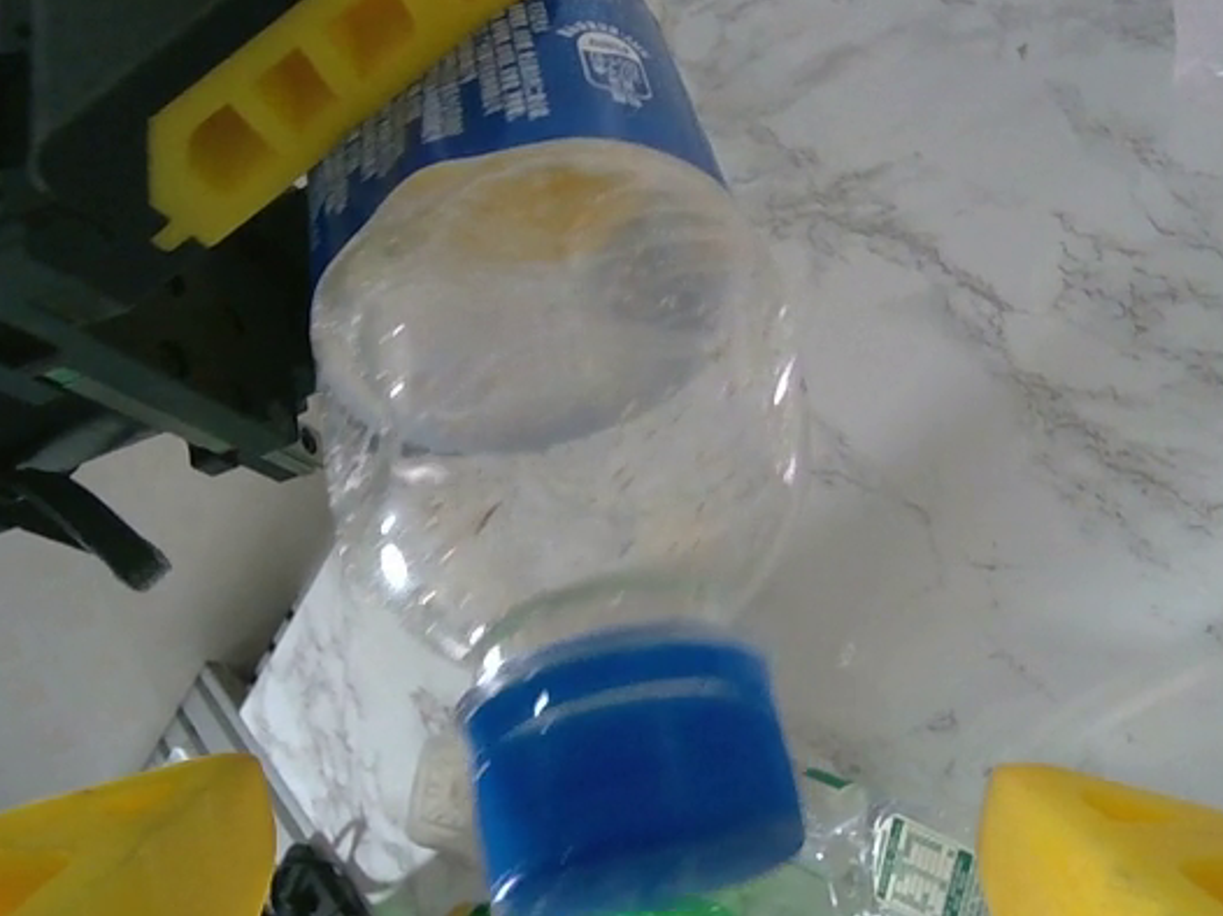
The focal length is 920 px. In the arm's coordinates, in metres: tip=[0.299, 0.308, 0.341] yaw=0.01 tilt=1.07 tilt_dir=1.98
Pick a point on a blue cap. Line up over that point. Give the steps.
Blue cap: pixel (621, 761)
Spot straight below the gripper: (626, 807)
Error right in the image ≈ 0.004 m
Error up in the image ≈ 0.003 m
Image right, in the arm's axes = (cos(yaw), sin(yaw)) = (cos(0.01), sin(0.01)) = (1.000, 0.010)
Image up, in the arm's axes = (-sin(yaw), cos(yaw)) = (-0.010, 1.000)
Move = error right × image right + error up × image up = 0.004 × (1.000, 0.010) + 0.003 × (-0.010, 1.000) = (0.004, 0.003) m
Goal = tip + move = (0.299, 0.308) + (0.004, 0.003) = (0.303, 0.311) m
Distance to move = √(0.004² + 0.003²) = 0.005 m
Lined up before moving (within 0.02 m)? 0.005 < 0.02, so yes
